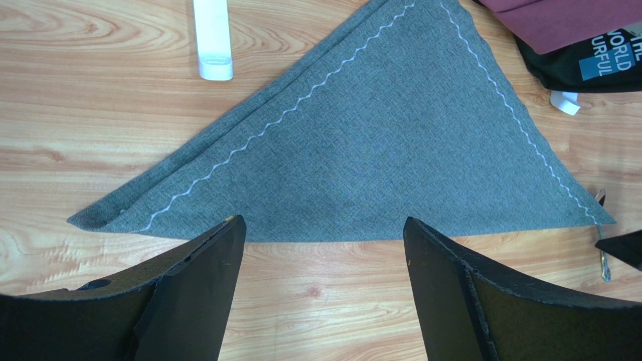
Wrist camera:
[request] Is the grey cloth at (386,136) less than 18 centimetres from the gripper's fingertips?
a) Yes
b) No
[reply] b
